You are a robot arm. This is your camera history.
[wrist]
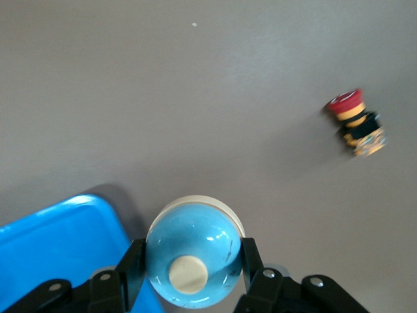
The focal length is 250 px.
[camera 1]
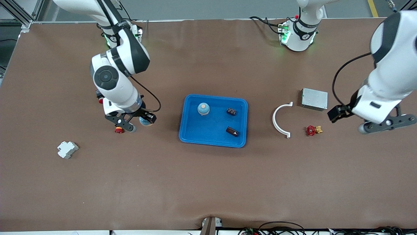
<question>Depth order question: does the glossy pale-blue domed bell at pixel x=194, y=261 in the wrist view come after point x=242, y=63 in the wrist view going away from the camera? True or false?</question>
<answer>false</answer>
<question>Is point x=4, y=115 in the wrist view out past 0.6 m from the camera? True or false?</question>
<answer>false</answer>
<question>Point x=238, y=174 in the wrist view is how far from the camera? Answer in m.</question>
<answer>The depth at point x=238, y=174 in the wrist view is 0.335 m.</answer>
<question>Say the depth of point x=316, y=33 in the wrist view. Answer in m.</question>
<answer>Along the camera's viewing axis, point x=316, y=33 in the wrist view is 0.312 m out.</answer>
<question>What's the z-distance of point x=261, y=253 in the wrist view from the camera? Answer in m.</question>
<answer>The image puts point x=261, y=253 in the wrist view at a depth of 0.350 m.</answer>
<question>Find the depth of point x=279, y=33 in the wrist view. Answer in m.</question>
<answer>Point x=279, y=33 in the wrist view sits 0.312 m from the camera.</answer>
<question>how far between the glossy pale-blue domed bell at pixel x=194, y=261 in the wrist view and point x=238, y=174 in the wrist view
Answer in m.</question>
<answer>The segment joining the glossy pale-blue domed bell at pixel x=194, y=261 in the wrist view and point x=238, y=174 in the wrist view has a length of 0.217 m.</answer>
